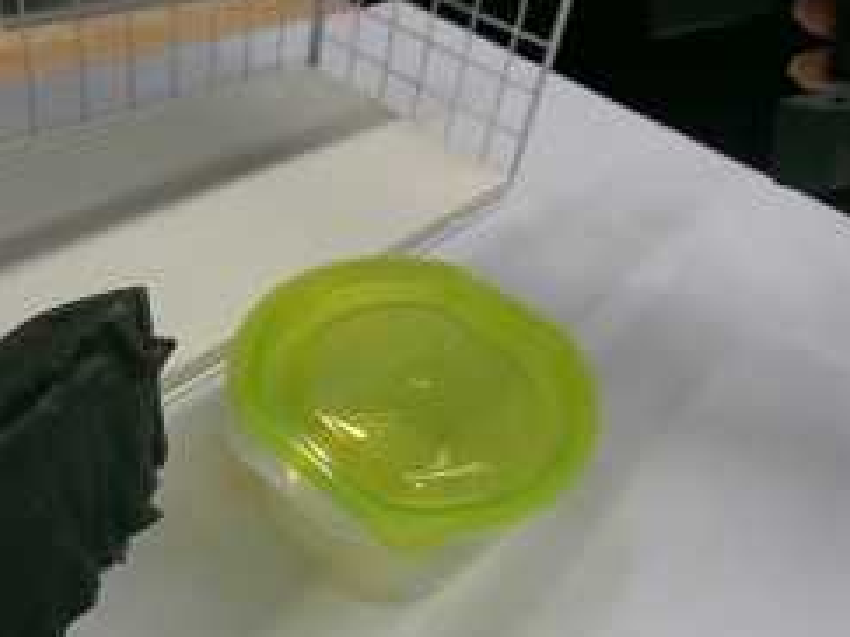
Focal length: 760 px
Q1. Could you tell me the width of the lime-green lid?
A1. Approximately 100 millimetres

